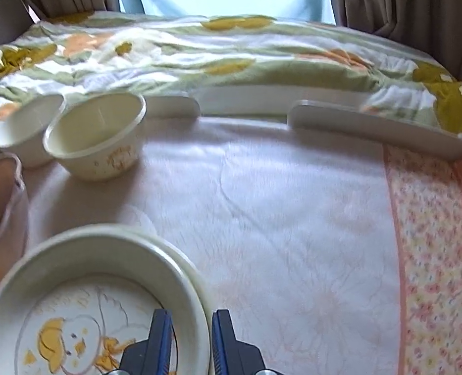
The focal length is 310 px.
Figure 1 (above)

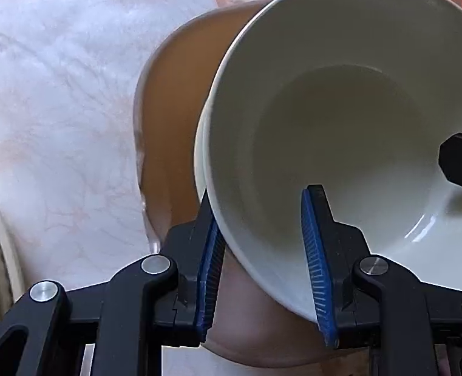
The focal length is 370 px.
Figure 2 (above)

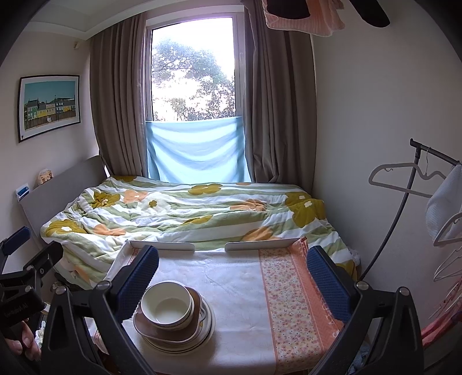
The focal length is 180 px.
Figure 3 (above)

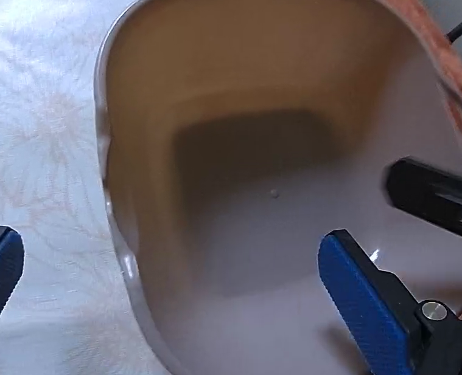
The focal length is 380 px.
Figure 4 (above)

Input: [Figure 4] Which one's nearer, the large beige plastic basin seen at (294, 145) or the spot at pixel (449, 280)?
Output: The spot at pixel (449, 280)
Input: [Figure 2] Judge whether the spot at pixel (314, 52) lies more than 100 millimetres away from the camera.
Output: Yep
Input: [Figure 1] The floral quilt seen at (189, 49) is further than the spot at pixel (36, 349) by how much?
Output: 772 millimetres
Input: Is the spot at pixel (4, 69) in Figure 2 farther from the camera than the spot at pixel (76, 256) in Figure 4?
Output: Yep
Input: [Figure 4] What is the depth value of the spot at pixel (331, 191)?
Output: 185 millimetres
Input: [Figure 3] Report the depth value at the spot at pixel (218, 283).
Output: 473 millimetres
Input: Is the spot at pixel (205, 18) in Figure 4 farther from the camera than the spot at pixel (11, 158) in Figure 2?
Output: Nope
